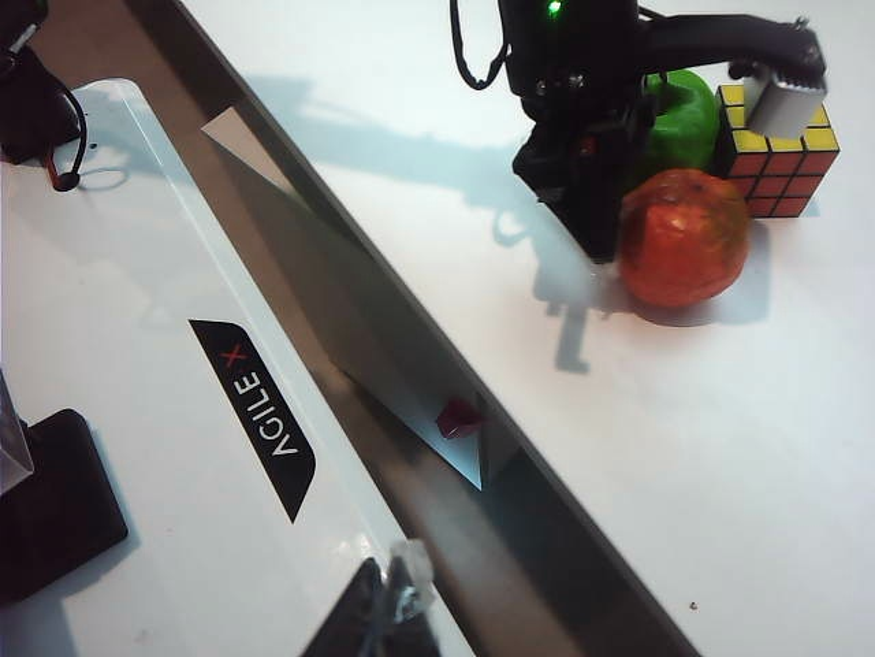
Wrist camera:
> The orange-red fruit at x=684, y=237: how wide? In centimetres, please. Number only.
6.7
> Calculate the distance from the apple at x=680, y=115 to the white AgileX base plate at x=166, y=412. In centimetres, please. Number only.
34.1
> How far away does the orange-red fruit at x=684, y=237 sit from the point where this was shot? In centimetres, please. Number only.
32.0
